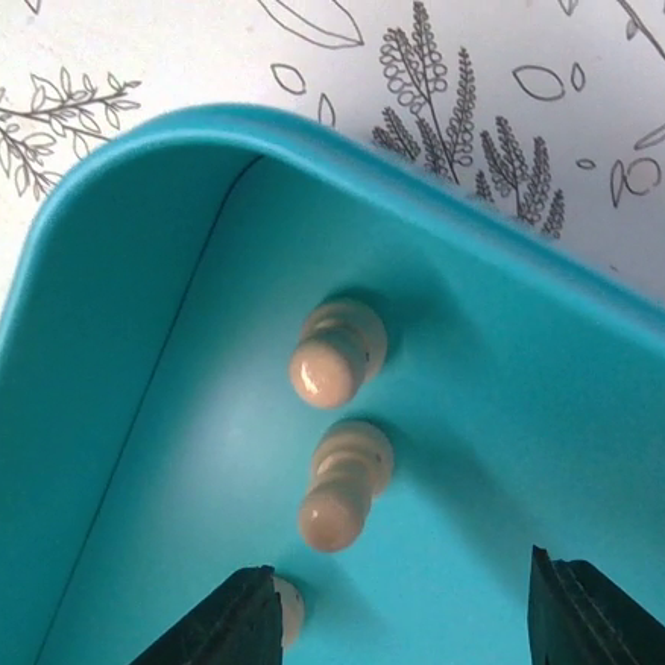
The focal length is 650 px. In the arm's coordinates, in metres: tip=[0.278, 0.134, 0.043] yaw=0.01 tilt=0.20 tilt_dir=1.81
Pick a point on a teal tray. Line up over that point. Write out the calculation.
Teal tray: at (605, 441)
Going straight down, the gripper lands at: (428, 498)
Offset right in the picture ≈ 0.033 m
Offset up in the picture ≈ 0.013 m
Picture right, in the arm's axes = (cos(yaw), sin(yaw)) = (cos(0.01), sin(0.01)) = (1.000, 0.010)
Picture up, in the arm's axes = (-sin(yaw), cos(yaw)) = (-0.010, 1.000)
Move = offset right × picture right + offset up × picture up = 0.033 × (1.000, 0.010) + 0.013 × (-0.010, 1.000) = (0.033, 0.013) m
New position = tip + move = (0.278, 0.134) + (0.033, 0.013) = (0.311, 0.147) m
Distance to move = √(0.033² + 0.013²) = 0.035 m
Lined up already (within 0.02 m)? 0.035 ≥ 0.02, so no
